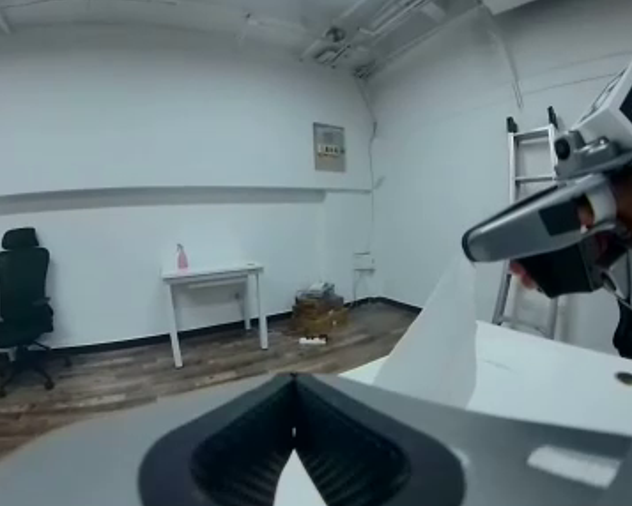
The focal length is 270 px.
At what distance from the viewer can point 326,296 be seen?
2.533 m

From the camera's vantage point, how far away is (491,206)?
196.7 cm

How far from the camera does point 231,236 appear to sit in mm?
2265

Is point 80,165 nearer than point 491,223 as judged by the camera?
No

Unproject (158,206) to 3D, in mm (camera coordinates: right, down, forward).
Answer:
(-1262, -384, 1917)

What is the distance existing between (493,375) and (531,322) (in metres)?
1.866

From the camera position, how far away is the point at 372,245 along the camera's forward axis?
309.7 centimetres

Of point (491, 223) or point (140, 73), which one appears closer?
point (491, 223)

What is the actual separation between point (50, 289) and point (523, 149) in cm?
379.0

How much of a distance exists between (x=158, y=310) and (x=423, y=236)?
8.260ft

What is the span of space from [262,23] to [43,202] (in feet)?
7.391

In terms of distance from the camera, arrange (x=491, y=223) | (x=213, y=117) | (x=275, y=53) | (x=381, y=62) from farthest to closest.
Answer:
1. (x=381, y=62)
2. (x=275, y=53)
3. (x=213, y=117)
4. (x=491, y=223)

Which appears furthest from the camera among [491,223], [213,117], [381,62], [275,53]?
[381,62]

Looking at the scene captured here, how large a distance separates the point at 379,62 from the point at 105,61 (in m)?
2.629

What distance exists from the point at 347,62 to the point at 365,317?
277.4 centimetres

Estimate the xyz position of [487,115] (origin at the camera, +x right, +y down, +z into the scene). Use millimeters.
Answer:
(1415, -1108, 1871)

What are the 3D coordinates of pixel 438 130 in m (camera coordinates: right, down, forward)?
(1.140, -1.129, 2.257)

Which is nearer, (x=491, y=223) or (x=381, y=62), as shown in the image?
(x=491, y=223)

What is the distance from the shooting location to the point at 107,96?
153.0 centimetres

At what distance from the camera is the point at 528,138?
5.367 ft

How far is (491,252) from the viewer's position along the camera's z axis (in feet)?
0.554

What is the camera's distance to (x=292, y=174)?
247.5cm

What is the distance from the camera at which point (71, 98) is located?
4.520ft
